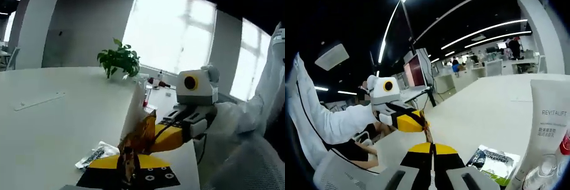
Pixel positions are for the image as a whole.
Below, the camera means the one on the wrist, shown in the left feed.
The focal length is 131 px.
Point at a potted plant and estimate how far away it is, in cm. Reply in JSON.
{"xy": [120, 60], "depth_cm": 102.3}
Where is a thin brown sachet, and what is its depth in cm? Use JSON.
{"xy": [138, 132], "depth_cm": 13.2}
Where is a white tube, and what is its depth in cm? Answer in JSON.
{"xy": [133, 109], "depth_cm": 27.6}
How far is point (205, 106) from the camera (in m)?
0.198
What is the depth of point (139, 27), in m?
2.427
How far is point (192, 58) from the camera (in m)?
2.247
